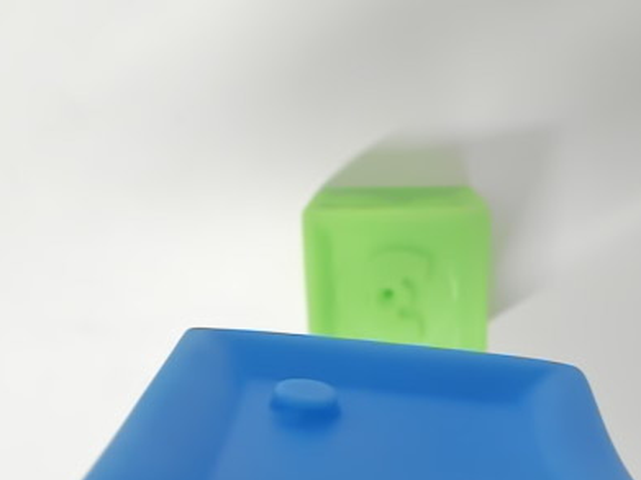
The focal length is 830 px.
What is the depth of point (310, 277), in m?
0.244
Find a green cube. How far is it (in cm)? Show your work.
Location: (397, 258)
Edges: (307, 268), (489, 268)
Size in pixels = 489 - 307 = 182 px
Physical size ≈ 5.3 cm
Distance = focal length * physical size / size in pixels = 830 * 5.3 / 182 = 24.2 cm
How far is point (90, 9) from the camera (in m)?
0.269
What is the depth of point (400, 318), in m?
0.247
